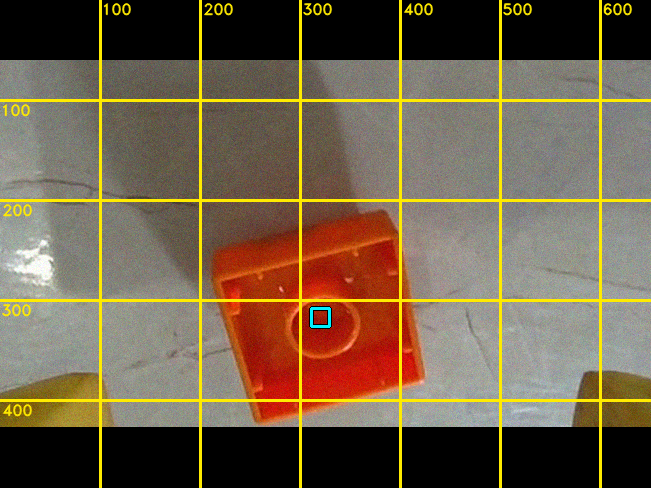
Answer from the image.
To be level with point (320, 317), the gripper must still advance 0.023 m.
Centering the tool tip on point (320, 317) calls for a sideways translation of 0.004 m to the left.
